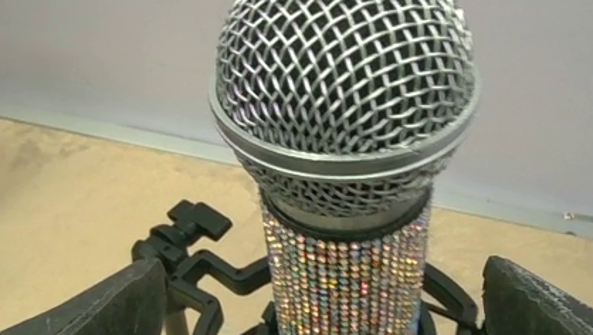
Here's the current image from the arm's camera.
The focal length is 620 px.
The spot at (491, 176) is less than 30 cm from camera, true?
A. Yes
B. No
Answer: B. No
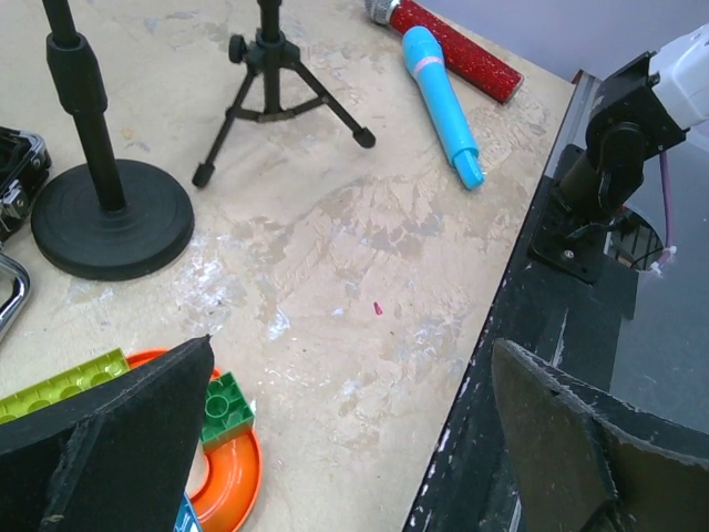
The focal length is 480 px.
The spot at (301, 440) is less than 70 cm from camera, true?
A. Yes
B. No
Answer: A. Yes
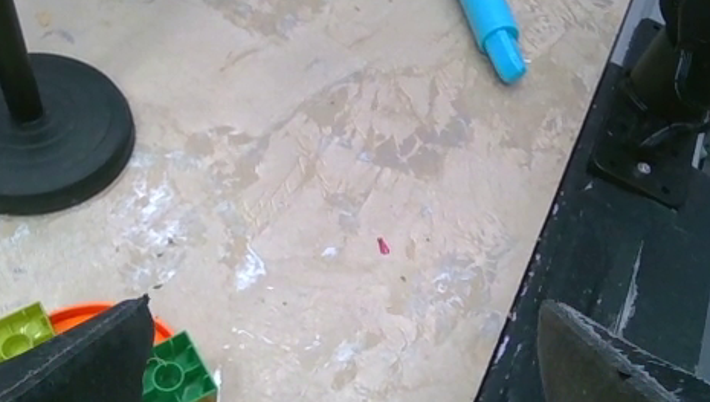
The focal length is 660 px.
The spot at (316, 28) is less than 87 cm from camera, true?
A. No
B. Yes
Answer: B. Yes
